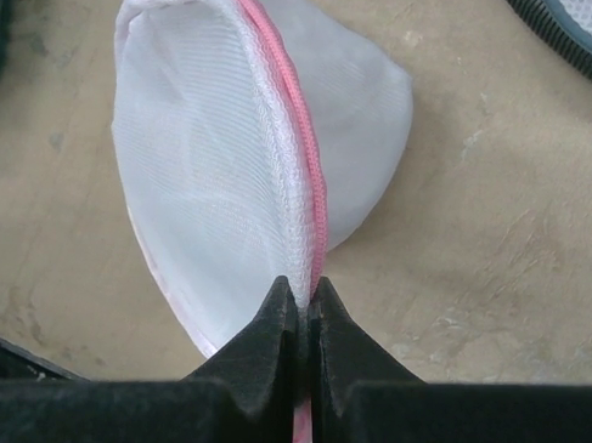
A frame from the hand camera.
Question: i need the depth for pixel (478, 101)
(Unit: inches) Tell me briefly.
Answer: Pixel (478, 101) sits about 12.1 inches away.

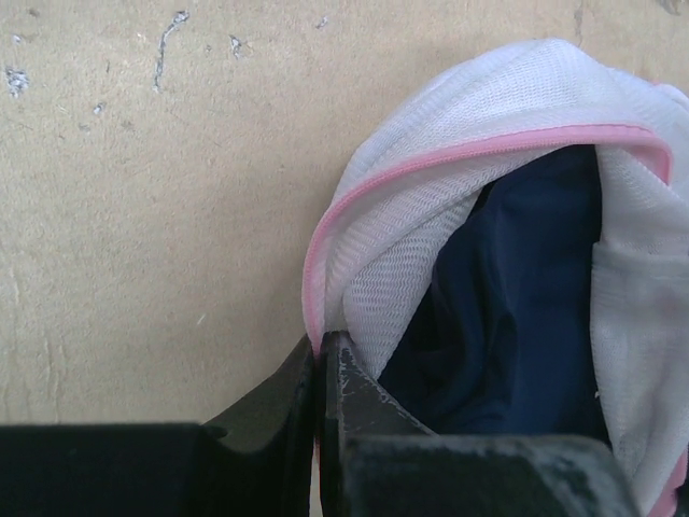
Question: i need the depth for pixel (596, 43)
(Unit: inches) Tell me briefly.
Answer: Pixel (596, 43) sits about 9.9 inches away.

